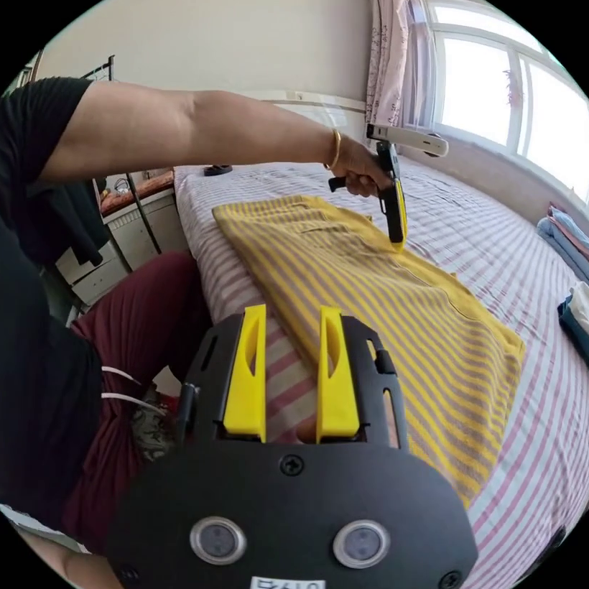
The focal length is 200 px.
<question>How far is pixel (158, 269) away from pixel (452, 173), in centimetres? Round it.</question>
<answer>311 cm.</answer>
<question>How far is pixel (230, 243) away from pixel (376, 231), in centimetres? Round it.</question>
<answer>44 cm.</answer>
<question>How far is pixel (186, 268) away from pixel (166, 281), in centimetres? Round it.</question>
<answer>8 cm.</answer>
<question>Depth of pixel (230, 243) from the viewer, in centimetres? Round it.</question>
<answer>52 cm.</answer>
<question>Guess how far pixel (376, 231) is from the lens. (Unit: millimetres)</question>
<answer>589 mm.</answer>
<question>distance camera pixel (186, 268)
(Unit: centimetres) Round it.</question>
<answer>62 cm.</answer>
